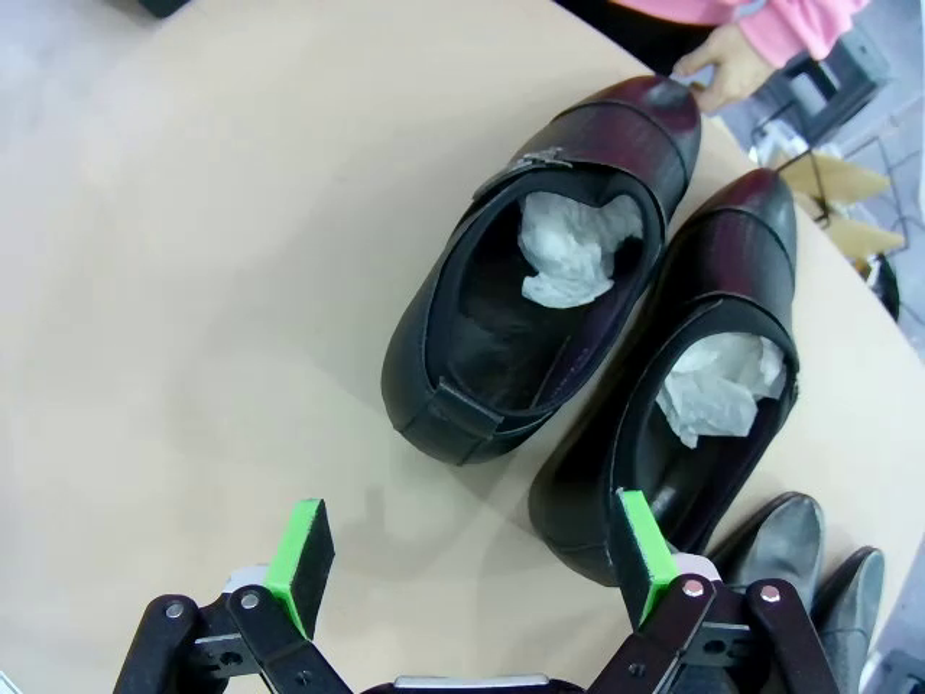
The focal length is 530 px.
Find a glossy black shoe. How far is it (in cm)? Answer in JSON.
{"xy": [483, 362], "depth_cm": 23.3}
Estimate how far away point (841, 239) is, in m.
1.110
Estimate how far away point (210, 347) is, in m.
0.247
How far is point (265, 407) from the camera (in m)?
0.248
